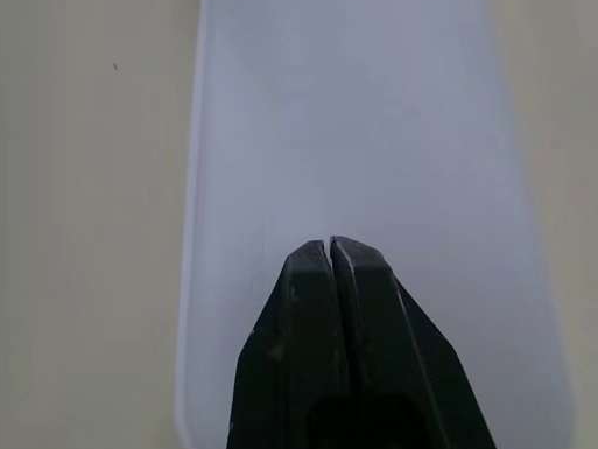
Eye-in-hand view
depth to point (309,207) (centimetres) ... 11.3
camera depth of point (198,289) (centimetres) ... 11.3
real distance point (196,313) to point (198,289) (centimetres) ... 0.6
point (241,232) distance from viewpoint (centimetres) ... 11.0
